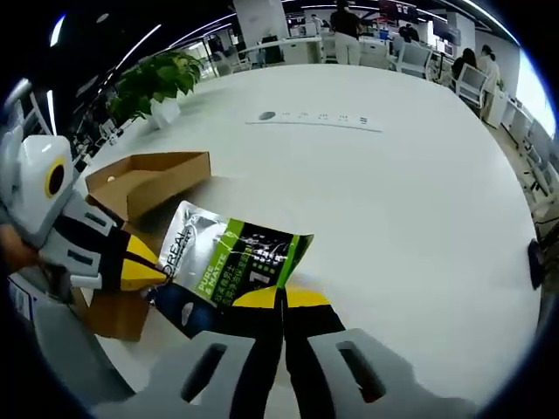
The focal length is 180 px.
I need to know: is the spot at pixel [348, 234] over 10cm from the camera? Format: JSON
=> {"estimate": true}
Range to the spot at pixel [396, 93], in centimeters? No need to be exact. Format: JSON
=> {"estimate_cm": 38}
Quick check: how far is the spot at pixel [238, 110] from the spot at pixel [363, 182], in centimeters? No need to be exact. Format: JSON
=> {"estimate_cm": 39}
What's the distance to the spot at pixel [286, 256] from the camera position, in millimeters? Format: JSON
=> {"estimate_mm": 137}
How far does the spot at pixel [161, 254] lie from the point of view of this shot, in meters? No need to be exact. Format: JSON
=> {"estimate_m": 0.16}
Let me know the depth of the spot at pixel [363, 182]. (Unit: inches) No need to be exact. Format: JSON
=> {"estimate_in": 9}
